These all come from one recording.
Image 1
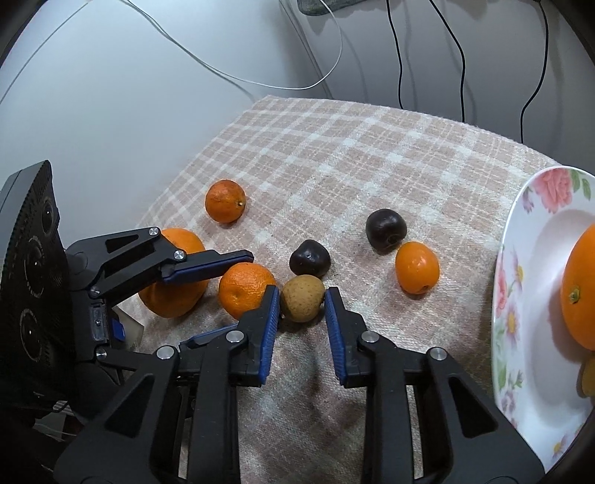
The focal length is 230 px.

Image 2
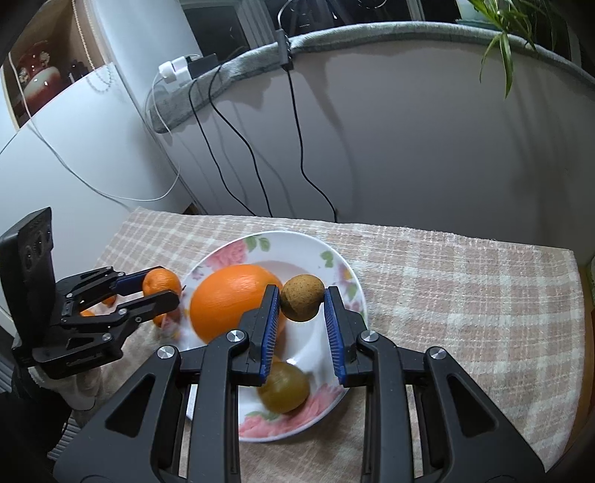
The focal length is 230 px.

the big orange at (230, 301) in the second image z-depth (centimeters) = 13.3
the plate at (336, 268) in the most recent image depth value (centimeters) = 16.9
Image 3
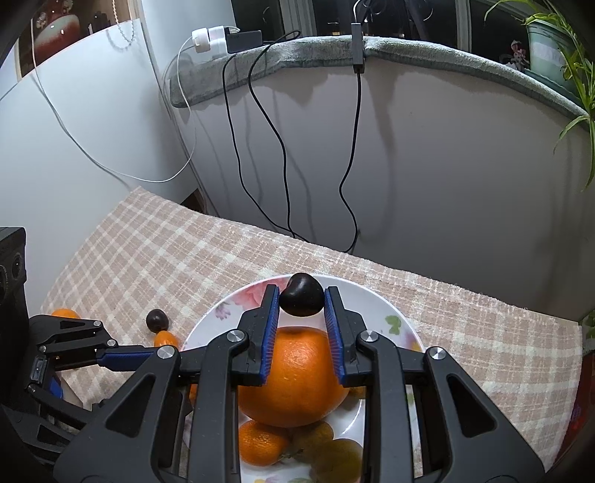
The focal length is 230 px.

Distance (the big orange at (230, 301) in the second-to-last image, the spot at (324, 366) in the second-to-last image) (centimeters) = 7.4
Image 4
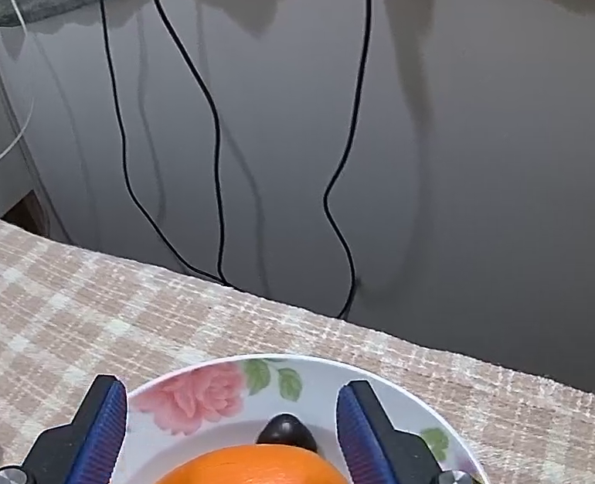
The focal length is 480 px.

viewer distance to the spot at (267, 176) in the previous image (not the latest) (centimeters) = 45.4
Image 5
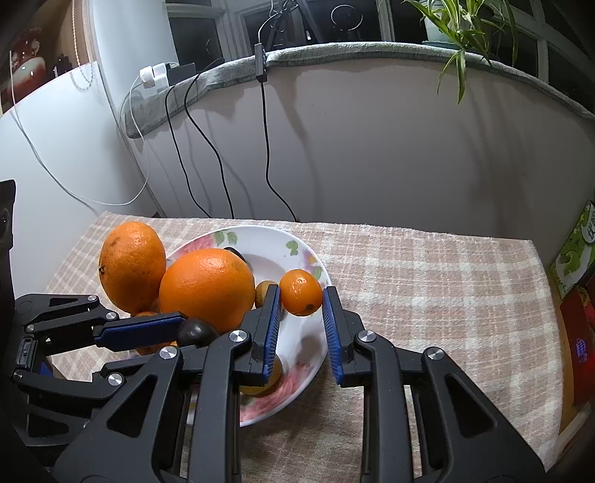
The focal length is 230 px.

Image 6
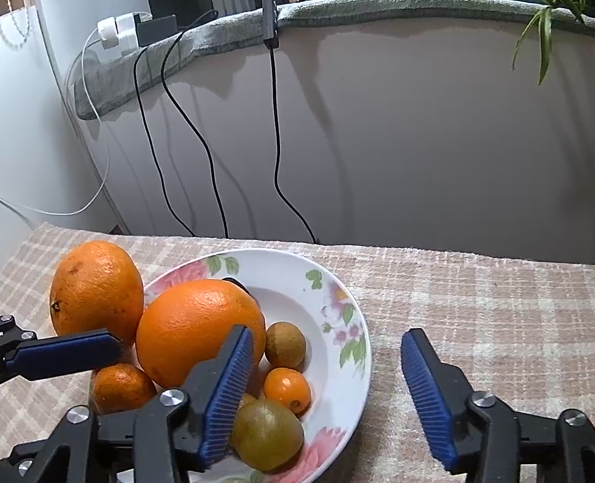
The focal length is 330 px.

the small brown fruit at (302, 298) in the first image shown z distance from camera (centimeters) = 11.6
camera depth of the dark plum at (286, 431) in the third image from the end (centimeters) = 16.8
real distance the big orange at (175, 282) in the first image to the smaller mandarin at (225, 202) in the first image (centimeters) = 8.7
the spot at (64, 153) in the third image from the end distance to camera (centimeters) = 52.5
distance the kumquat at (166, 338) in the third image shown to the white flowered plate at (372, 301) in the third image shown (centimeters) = 17.8
